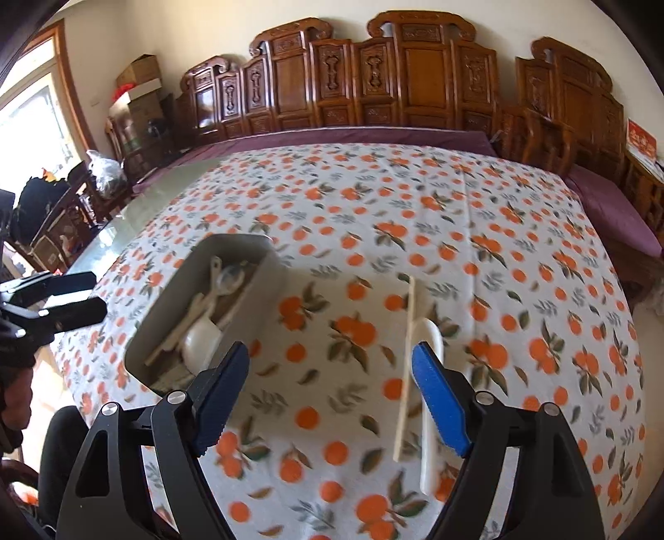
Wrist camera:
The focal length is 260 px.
Operator: Which one is less deep in the scene, the spot at (475,388) or the spot at (253,352)?
a) the spot at (475,388)
b) the spot at (253,352)
Robot: a) the spot at (475,388)
Operator: Say which is more distant from the camera: the spot at (475,191) or the spot at (164,133).
a) the spot at (475,191)
b) the spot at (164,133)
Robot: b) the spot at (164,133)
Operator: If I'm looking through this camera, how far away is the spot at (330,296)?
a) 980 millimetres
b) 286 millimetres
c) 529 millimetres
Robot: b) 286 millimetres
Operator: The spot at (137,355) is less than 500 millimetres from camera, true?
a) Yes
b) No
Robot: a) Yes
Operator: Let me know the depth of the spot at (147,398).
a) 113 millimetres
b) 433 millimetres
c) 221 millimetres
d) 846 millimetres
Robot: c) 221 millimetres
